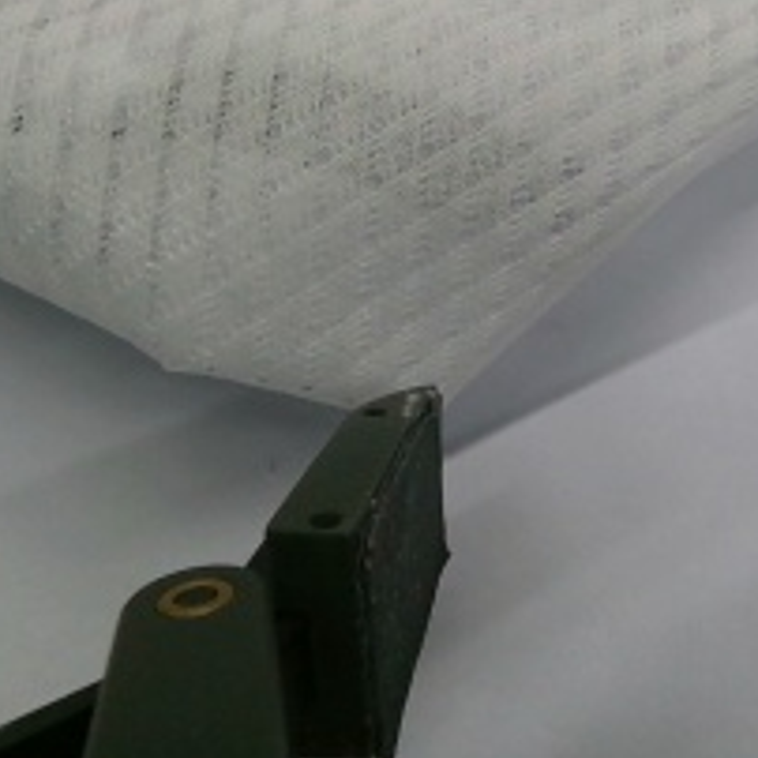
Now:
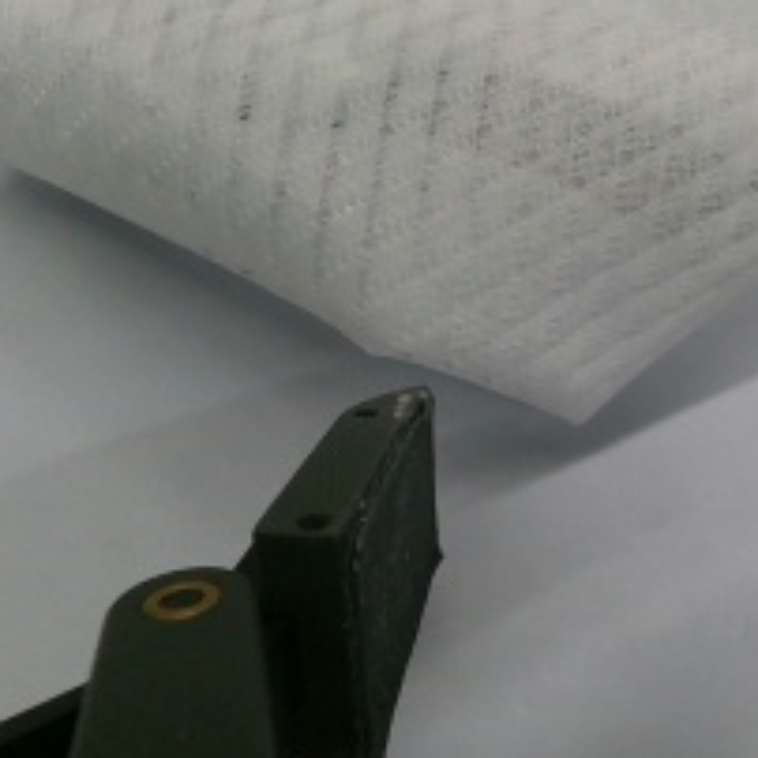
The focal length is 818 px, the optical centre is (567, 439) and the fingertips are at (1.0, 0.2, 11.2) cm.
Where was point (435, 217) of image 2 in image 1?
[224, 224]
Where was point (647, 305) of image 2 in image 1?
[468, 303]
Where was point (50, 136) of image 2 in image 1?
out of view
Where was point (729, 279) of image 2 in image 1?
[556, 271]
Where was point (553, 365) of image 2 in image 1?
[373, 371]
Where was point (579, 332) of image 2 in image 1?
[397, 334]
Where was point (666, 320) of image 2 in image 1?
[491, 318]
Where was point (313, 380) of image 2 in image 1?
[137, 404]
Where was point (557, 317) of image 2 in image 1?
[368, 320]
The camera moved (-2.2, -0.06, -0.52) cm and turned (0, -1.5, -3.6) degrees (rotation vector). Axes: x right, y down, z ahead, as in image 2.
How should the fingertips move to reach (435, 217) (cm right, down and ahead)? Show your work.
Same point in image 1: (224, 224)
Lens distortion: small
Without the rotation = (224, 224) rotated by (0, 1.5, 3.6) degrees = (263, 206)
Shift in x = 263 - 435 = -172 px
Pixels from centre = 263 - 567 = -304 px
Depth = (focal length * move right - pixels from centre * move ahead) / shift = (818 * (-2.2) - (-304) * (-0.52)) / (-172) = (-1799.6 - 158.08) / (-172) = -1957.68 / (-172) = 11.4 cm
Right of the camera = (x - centre x) * depth / focal length = (435 - 567) * 11.4 / 818 = -1.8 cm
Down from the camera = (y - centre y) * depth / focal length = (217 - 439) * 11.4 / 818 = -3.1 cm
Offset = (right, down, depth) - fingertips = (-1.8, -3.1, 11.4) - (1.0, 0.2, 11.2) = (-2.8, -3.3, 0.2) cm
Would closing now pinch that exact spot? no
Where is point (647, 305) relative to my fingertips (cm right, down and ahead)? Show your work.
Same point in image 1: (468, 303)
Lens distortion: small
Without the rotation = (468, 303) rotated by (0, 1.5, 3.6) degrees = (498, 298)
Shift in x = 498 - 647 = -149 px
Pixels from centre = 498 - 567 = -69 px
Depth = (focal length * move right - pixels from centre * move ahead) / shift = (818 * (-2.2) - (-69) * (-0.52)) / (-149) = (-1799.6 - 35.88) / (-149) = -1835.48 / (-149) = 12.3 cm
Right of the camera = (x - centre x) * depth / focal length = (647 - 567) * 12.3 / 818 = 1.2 cm
Down from the camera = (y - centre y) * depth / focal length = (305 - 439) * 12.3 / 818 = -2.0 cm
Offset = (right, down, depth) - fingertips = (1.2, -2.0, 12.3) - (1.0, 0.2, 11.2) = (0.2, -2.2, 1.1) cm
Would closing now pinch that exact spot? no
